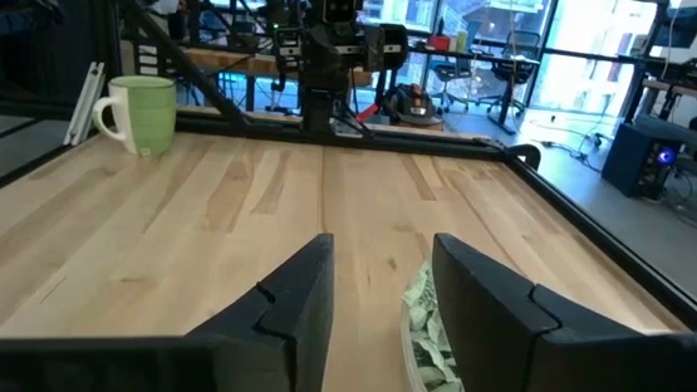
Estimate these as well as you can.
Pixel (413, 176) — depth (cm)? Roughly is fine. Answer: 67cm.
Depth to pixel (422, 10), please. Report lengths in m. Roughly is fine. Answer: 4.04m.
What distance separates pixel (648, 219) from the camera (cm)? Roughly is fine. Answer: 280cm.
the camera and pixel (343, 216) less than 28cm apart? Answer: No.
